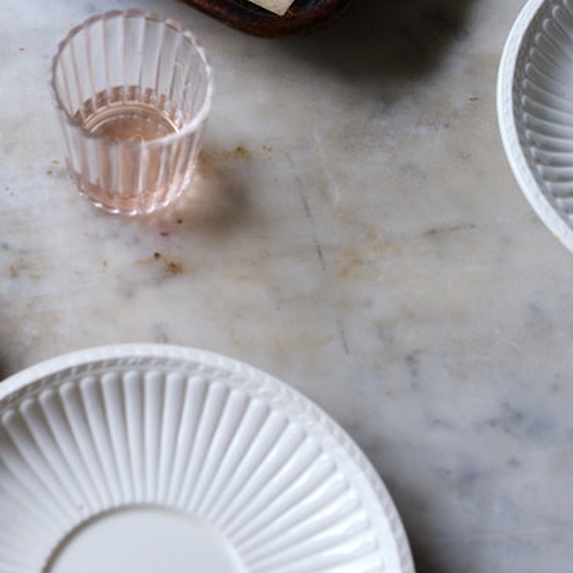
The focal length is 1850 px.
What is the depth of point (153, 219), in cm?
61.3
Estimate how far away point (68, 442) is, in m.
0.555
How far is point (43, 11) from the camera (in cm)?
65.9
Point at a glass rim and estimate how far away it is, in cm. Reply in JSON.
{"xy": [164, 23], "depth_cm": 60.4}
